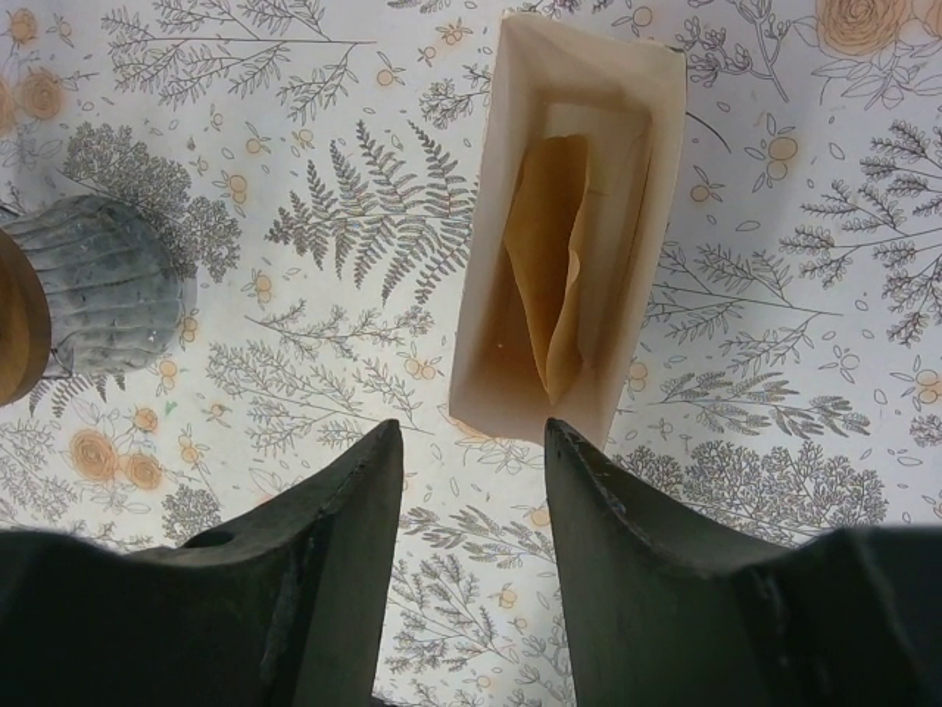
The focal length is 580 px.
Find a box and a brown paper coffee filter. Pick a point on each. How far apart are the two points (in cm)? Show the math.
Box: at (564, 80), depth ≈ 25.3 cm
Brown paper coffee filter: at (545, 234), depth ≈ 24.2 cm
Offset in the image plane ≈ 7.2 cm
Depth offset = 25.3 - 24.2 = 1.1 cm
Total distance = sqrt(offset in the image plane^2 + depth offset^2) = sqrt(7.2^2 + 1.1^2) = 7.3 cm
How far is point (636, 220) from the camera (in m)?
0.295
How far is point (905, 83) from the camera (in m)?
0.263
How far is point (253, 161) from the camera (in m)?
0.336
